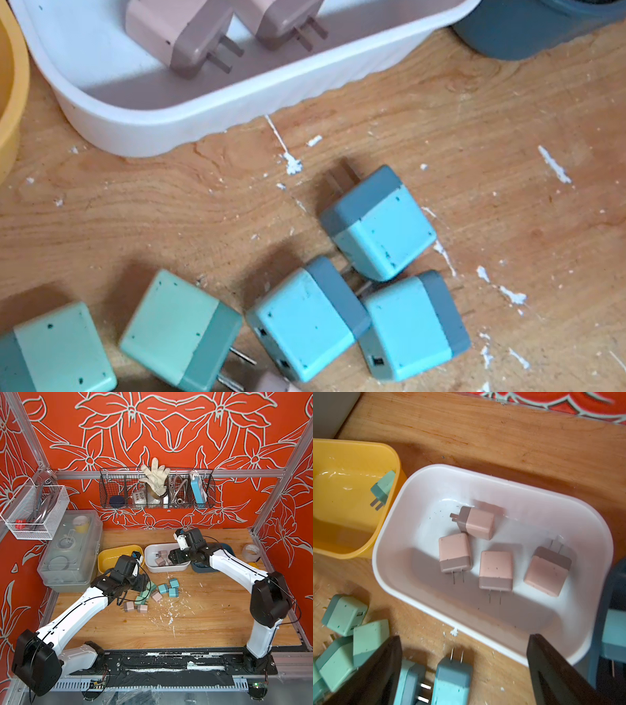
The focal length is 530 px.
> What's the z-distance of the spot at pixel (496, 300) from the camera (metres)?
~0.330 metres
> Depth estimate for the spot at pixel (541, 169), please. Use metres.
~0.375 metres
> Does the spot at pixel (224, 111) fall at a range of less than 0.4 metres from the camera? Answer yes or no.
Yes
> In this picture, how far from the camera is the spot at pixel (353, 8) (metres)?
~0.357 metres
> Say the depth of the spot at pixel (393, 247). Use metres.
~0.284 metres
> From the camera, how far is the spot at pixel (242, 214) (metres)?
~0.287 metres
